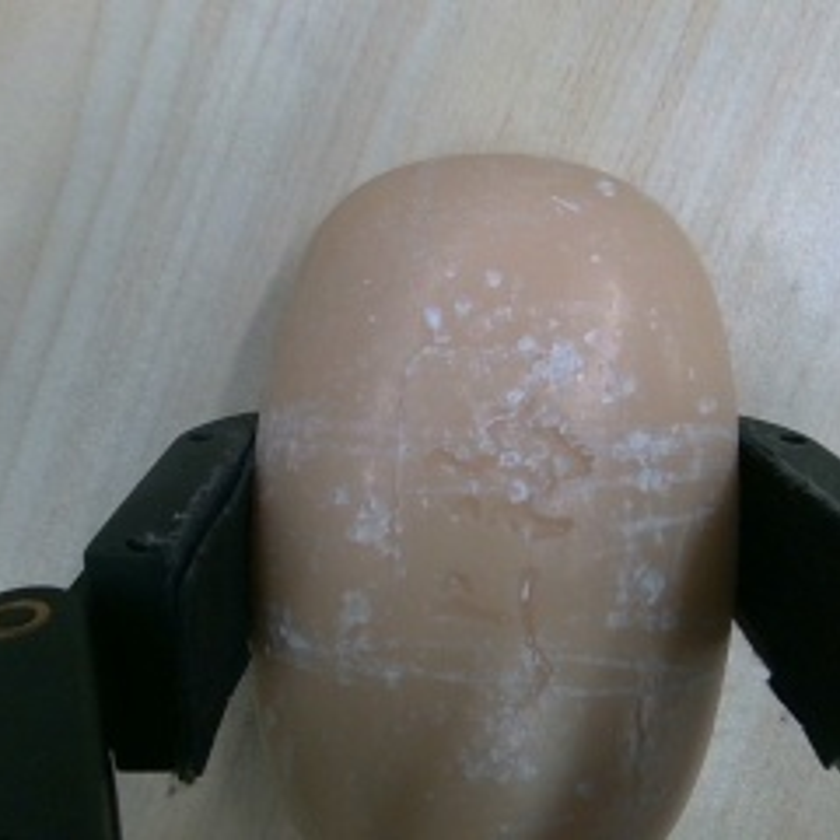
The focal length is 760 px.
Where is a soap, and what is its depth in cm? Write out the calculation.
Pixel: (498, 418)
Edges: (257, 497), (733, 497)
Apparent size = 733 - 257 = 476 px
Actual size ~ 5.1 cm
Depth = focal length * actual size / apparent size = 760 * 5.1 / 476 = 8.1 cm
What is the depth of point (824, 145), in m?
0.11
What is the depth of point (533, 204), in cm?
8.1
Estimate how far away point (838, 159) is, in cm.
11.0
